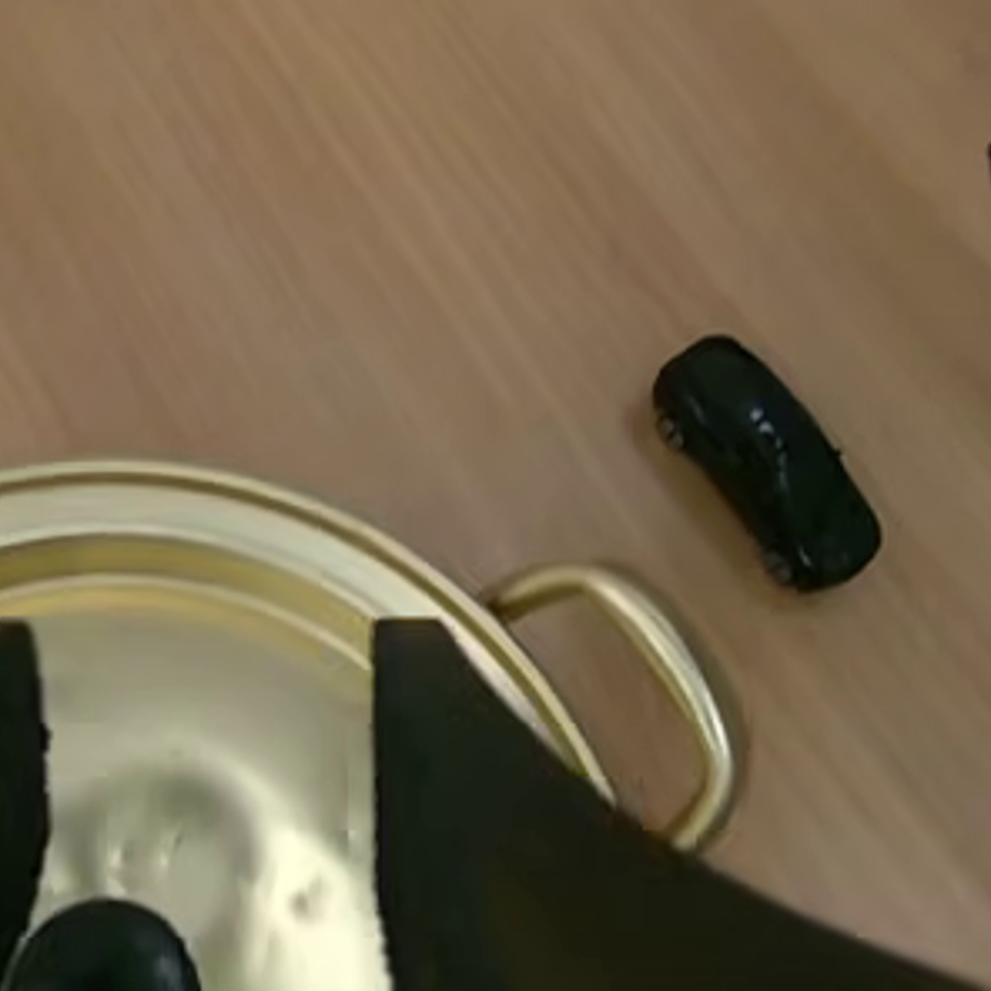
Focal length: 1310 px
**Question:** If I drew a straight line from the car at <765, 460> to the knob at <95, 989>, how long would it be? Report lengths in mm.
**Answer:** 207 mm.

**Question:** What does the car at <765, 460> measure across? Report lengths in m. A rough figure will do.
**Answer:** 0.03 m.

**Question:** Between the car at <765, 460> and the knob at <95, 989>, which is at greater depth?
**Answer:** The car.

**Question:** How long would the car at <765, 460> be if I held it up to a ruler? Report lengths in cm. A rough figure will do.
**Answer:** 7 cm.

